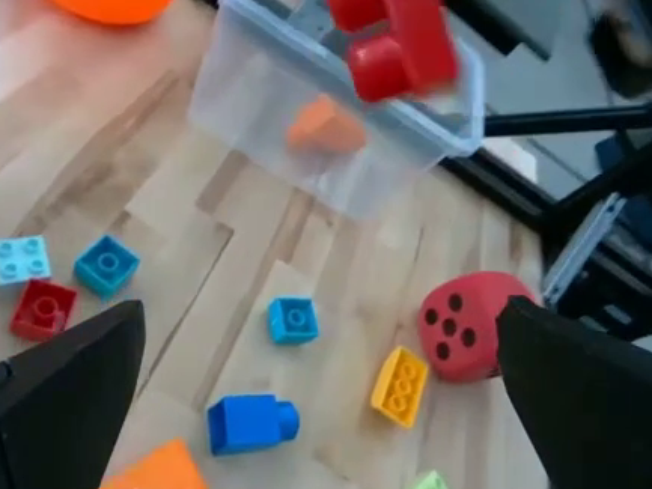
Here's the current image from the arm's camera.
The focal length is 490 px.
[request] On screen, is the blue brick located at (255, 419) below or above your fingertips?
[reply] below
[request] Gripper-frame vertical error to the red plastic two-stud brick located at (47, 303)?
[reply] 0.092 meters down
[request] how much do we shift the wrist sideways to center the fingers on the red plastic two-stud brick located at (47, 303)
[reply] 0.155 meters to the left
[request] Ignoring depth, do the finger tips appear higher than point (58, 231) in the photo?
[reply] no
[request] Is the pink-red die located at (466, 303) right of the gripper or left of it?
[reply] right
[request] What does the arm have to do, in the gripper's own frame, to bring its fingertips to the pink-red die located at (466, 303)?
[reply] 0.156 meters to the right; 0.145 meters down; 0.281 meters forward
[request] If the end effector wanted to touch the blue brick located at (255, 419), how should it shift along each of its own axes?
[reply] 0.023 meters to the left; 0.168 meters down; 0.162 meters forward
